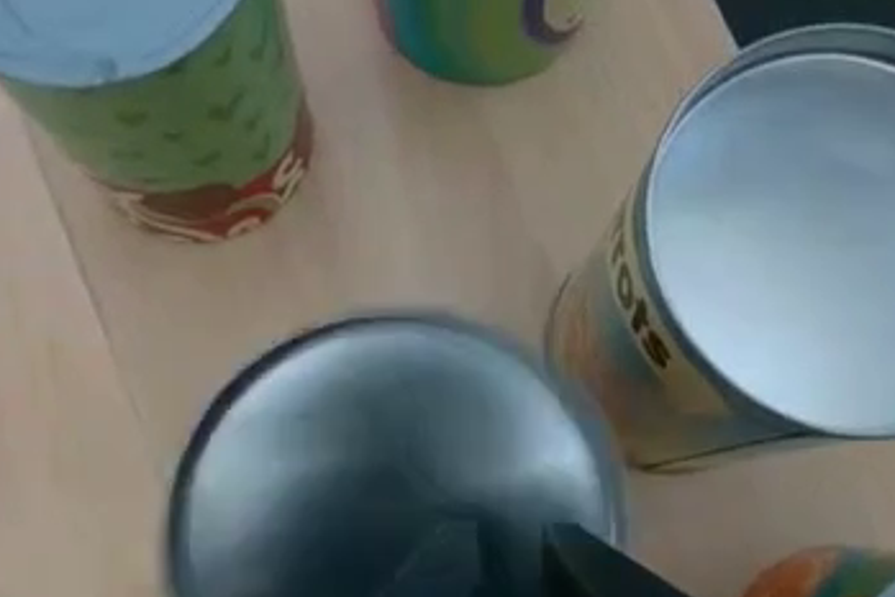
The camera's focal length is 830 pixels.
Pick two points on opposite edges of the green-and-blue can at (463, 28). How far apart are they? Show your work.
Actual size ≈ 5.2 cm
Endpoints: (383, 28), (578, 28)
Size in pixels = 578 − 383 = 195 px
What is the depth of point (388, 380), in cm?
12.0
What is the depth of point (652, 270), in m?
0.127
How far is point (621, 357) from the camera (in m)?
0.157
